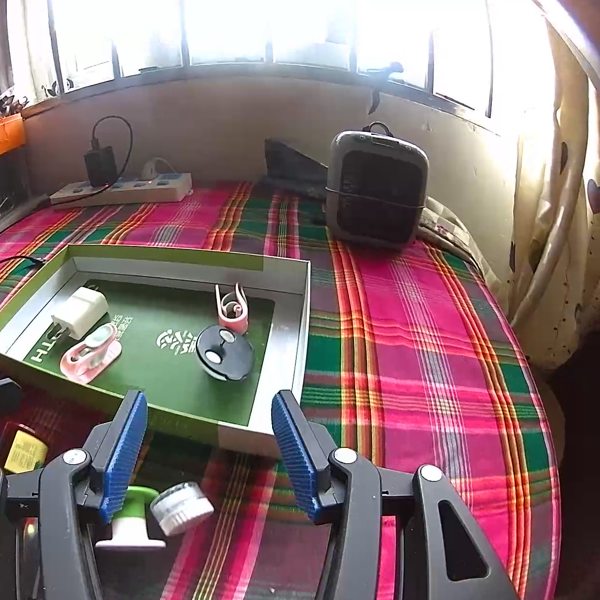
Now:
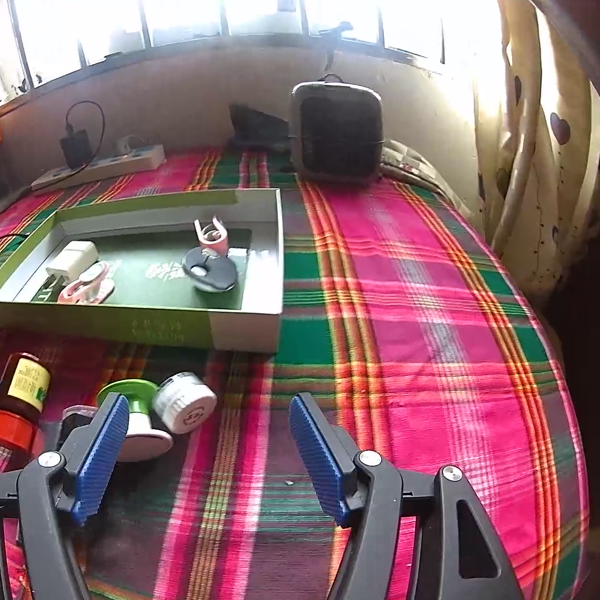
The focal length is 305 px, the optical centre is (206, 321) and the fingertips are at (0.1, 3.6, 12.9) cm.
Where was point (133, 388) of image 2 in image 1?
[132, 494]
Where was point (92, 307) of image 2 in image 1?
[95, 391]
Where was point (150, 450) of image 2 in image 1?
[145, 550]
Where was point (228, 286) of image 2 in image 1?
[242, 377]
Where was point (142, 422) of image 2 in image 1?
[139, 529]
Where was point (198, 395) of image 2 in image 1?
[197, 512]
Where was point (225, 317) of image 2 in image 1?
[233, 429]
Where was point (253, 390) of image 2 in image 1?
[252, 498]
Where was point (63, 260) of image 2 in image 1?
[71, 311]
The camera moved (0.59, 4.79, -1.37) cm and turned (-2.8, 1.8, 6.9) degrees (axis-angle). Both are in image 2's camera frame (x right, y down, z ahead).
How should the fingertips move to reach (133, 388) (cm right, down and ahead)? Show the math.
In image 1: (132, 494)
Lens distortion: too large to triangulate
Depth ≈ 14.3 cm
Right of the camera ≈ -3.6 cm
Down from the camera ≈ 3.2 cm
From the fingertips = (right, down, depth) - fingertips = (-3.6, 3.2, 14.3) - (0.1, 3.6, 12.9) = (-3.7, -0.4, 1.4) cm
Between the fingers? maybe
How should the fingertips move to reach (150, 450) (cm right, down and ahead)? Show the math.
In image 1: (145, 550)
Lens distortion: too large to triangulate
Depth ≈ 13.6 cm
Right of the camera ≈ -2.7 cm
Down from the camera ≈ 6.2 cm
From the fingertips = (right, down, depth) - fingertips = (-2.7, 6.2, 13.6) - (0.1, 3.6, 12.9) = (-2.8, 2.6, 0.7) cm
Between the fingers? no
